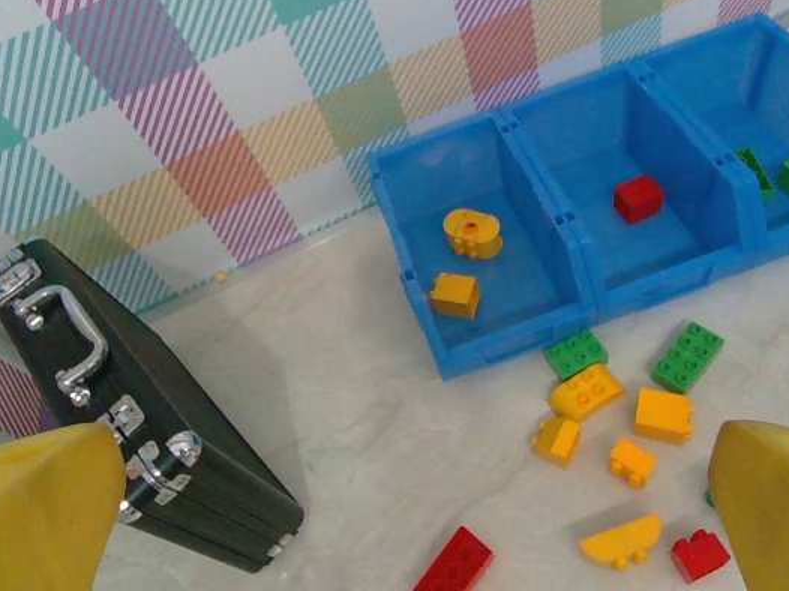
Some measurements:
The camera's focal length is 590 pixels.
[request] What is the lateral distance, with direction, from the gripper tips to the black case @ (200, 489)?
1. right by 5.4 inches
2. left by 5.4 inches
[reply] 2
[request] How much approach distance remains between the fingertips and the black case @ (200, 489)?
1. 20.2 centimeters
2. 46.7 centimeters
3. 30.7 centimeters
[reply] 1
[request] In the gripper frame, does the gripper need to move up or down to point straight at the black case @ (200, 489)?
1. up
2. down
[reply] 2
